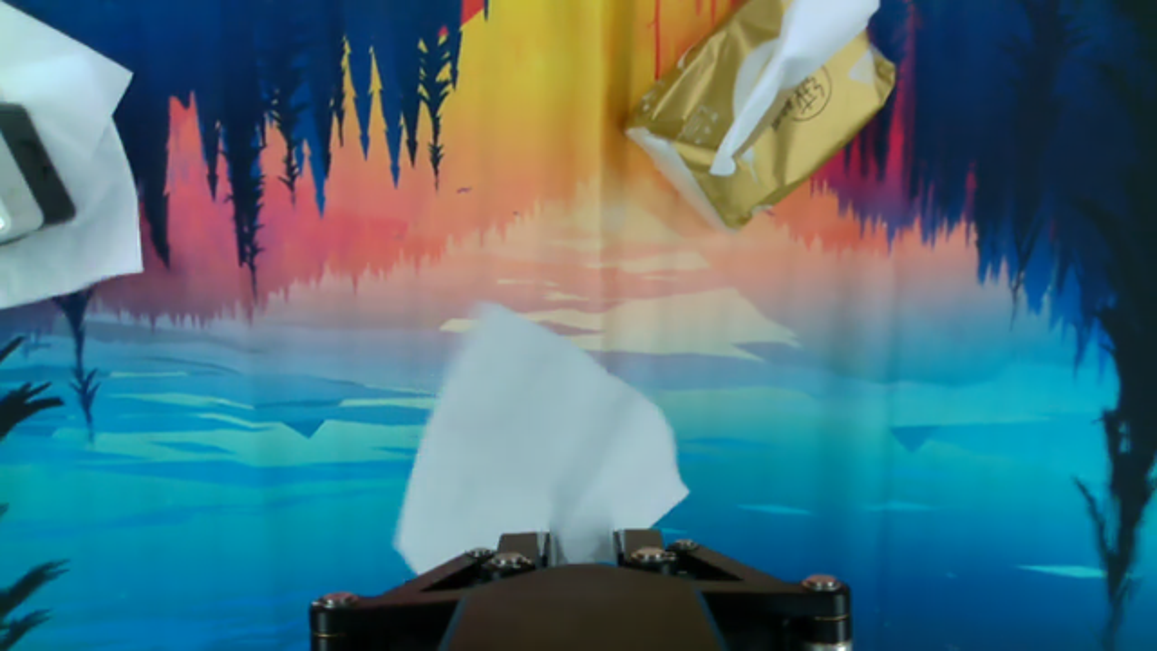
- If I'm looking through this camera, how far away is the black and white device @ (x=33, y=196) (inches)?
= 17.4
